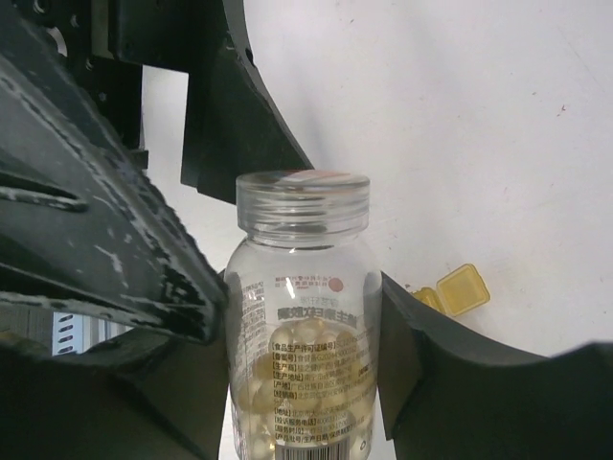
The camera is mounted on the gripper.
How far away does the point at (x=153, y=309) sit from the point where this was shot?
75 mm

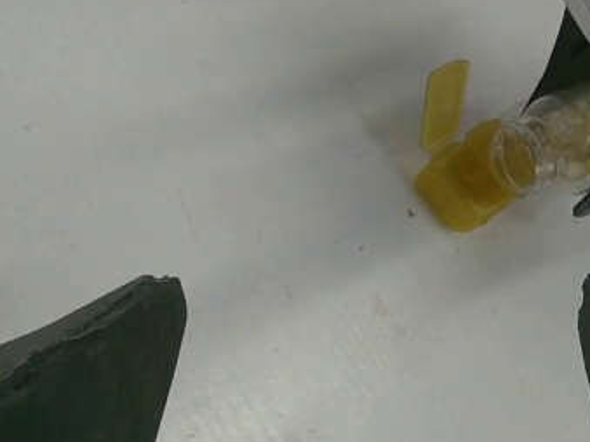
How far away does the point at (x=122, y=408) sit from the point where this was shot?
122 mm

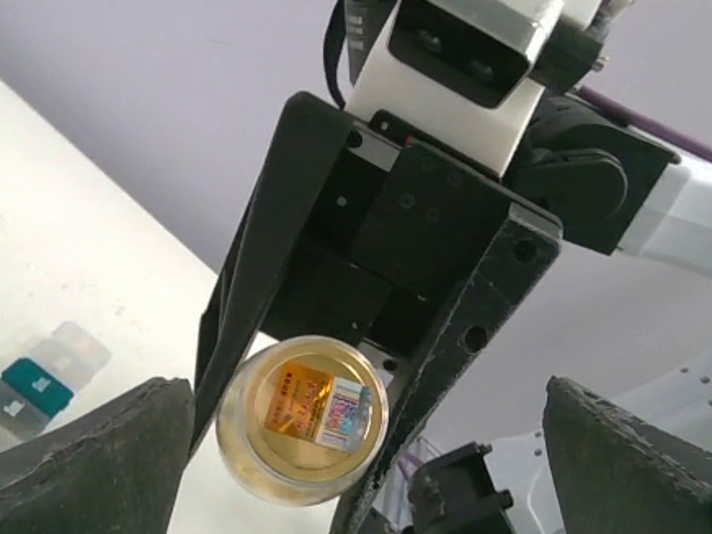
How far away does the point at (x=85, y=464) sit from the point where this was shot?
94 mm

